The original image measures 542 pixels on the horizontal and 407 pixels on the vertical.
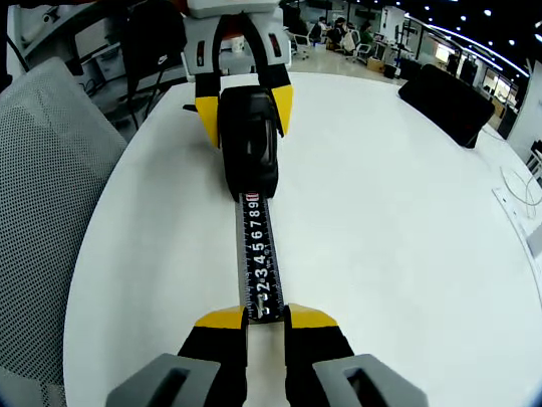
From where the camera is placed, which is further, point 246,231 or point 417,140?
point 417,140

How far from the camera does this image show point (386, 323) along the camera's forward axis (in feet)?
0.385

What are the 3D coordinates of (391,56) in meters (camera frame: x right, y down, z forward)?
(2.695, -3.203, 3.291)

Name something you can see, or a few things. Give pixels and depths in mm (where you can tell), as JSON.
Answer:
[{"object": "grey mesh chair", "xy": [22, 212]}, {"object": "black tape measure case", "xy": [249, 147], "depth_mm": 152}]

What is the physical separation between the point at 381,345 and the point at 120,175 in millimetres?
310

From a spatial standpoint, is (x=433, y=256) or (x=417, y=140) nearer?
(x=433, y=256)

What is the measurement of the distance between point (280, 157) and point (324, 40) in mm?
5367

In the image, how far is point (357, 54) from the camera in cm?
360.1

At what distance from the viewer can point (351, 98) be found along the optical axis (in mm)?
361

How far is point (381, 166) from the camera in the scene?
0.226 m

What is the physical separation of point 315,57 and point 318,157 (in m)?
4.610

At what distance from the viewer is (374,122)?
30.1 cm

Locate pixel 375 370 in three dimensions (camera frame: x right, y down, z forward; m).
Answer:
(0.034, 0.053, 0.046)

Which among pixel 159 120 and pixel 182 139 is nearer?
pixel 182 139

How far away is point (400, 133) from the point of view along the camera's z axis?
0.286 meters

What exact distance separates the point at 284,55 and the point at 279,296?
0.623ft

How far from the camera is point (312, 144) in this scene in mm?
247

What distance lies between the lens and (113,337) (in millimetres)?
101
